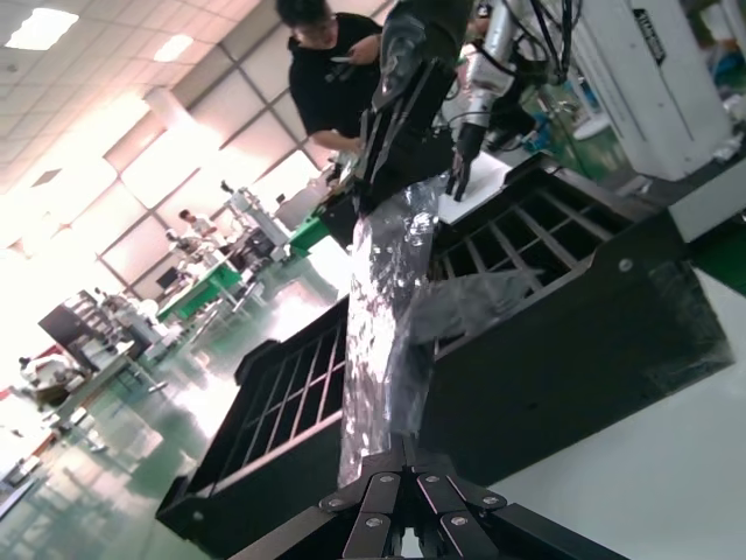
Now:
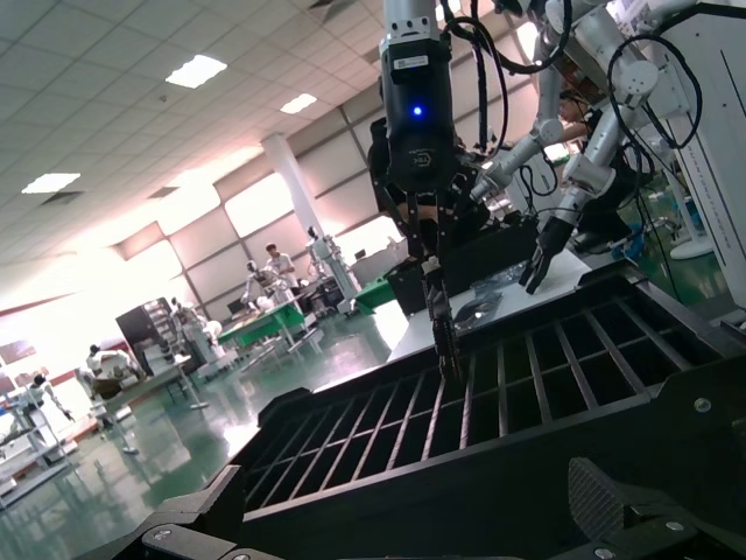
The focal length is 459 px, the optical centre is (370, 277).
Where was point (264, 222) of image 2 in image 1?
[170, 186]
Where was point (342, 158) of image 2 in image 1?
[237, 100]
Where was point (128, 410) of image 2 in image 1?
[83, 410]
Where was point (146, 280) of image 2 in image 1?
[58, 275]
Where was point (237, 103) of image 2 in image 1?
[103, 60]
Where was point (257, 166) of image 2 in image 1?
[146, 127]
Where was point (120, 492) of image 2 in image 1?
[101, 490]
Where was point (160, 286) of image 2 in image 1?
[77, 278]
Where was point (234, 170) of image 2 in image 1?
[122, 137]
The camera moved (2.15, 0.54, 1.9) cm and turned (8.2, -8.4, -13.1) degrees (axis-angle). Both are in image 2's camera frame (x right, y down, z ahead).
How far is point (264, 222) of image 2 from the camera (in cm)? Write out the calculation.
Same point in image 1: (170, 186)
Lens distortion: small
With the camera's turn undone = (170, 186) rotated by (-8.2, 8.4, 13.1) degrees = (265, 223)
Shift in x = 265 - 264 = 1 px, too small to triangulate
Depth ~ 789.3 cm
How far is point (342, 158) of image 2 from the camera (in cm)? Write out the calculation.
Same point in image 1: (237, 100)
Lens distortion: small
With the camera's turn undone = (237, 100) rotated by (-8.2, 8.4, 13.1) degrees = (344, 159)
Shift in x = 344 - 342 = 2 px, too small to triangulate
Depth ~ 782.5 cm
